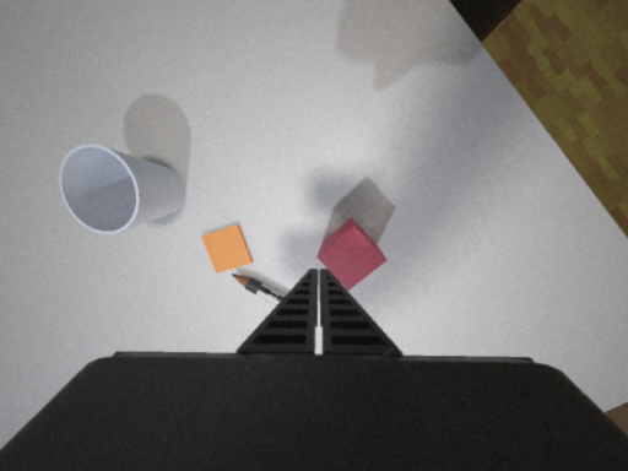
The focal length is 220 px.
If you want to line up with the tile at (227, 248), is it a left or a right move?
a: right b: left
-> b
What's the spacing between the jaw tips and the cup?
a: 284 millimeters b: 552 millimeters c: 1074 millimeters d: 146 millimeters
-> a
up/down in my cam frame to face the marker
a: down b: up
-> a
